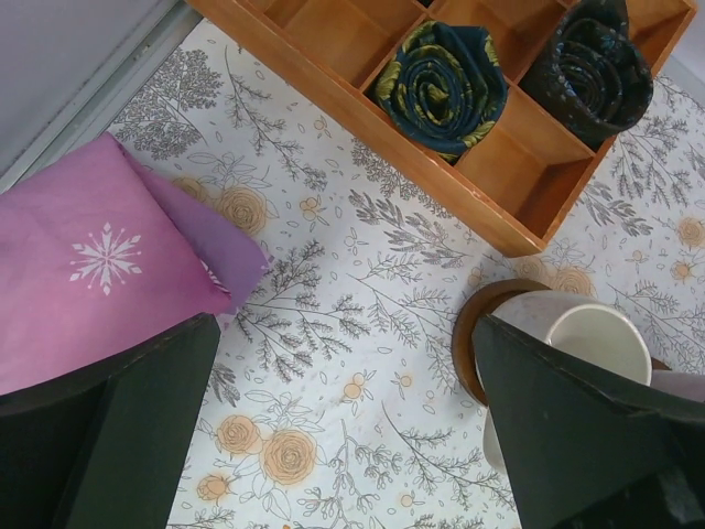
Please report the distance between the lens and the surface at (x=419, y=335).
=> 33.4 cm
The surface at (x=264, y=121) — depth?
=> 32.5 cm
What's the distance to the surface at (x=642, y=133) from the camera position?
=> 38.9 cm
